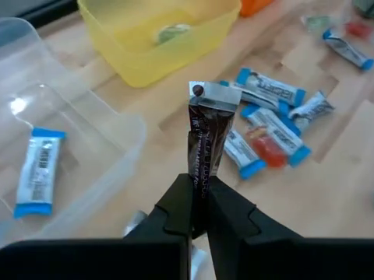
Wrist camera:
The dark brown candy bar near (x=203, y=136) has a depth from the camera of 9.2 cm.
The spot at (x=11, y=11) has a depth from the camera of 34.5 cm.
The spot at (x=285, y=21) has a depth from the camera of 44.6 cm.
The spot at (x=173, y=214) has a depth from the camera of 6.9 cm.
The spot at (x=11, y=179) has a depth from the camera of 24.4 cm.
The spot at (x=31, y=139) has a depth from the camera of 25.3 cm.
